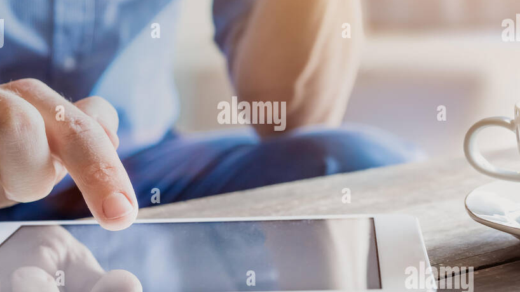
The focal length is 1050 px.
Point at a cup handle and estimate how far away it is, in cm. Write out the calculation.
Location: (482, 160)
Edges: (477, 122), (503, 178)
Span in pixels = sqrt((503 - 477)**2 + (178 - 122)**2) = 62 px
Physical span ~ 2.3 cm
Distance = focal length * physical span / span in pixels = 1050 * 2.3 / 62 = 39.0 cm
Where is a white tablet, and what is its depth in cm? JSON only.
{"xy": [177, 268], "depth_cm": 35.3}
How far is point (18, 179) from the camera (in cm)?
38.7
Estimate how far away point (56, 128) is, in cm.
39.1
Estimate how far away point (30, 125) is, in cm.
38.2
